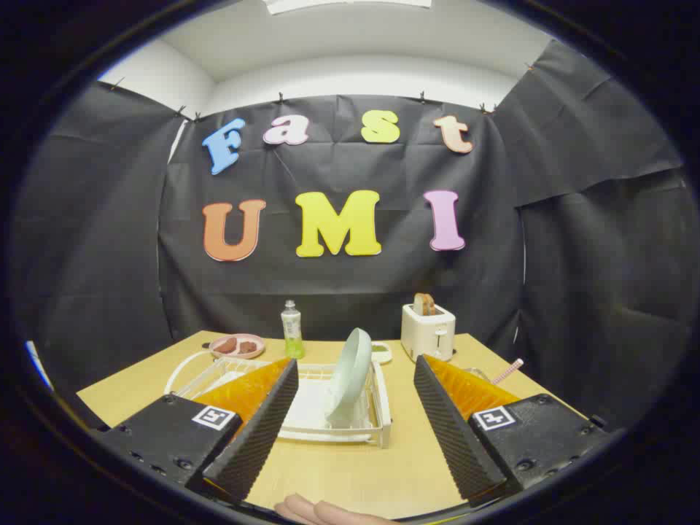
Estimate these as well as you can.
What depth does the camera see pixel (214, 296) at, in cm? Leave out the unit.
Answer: 92.6
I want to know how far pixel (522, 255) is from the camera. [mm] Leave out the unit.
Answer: 922
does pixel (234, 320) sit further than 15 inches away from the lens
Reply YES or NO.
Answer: YES
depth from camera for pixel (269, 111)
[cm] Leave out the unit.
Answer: 96.2
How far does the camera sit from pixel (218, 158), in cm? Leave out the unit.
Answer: 94.6
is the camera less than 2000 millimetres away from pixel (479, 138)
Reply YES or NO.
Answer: YES
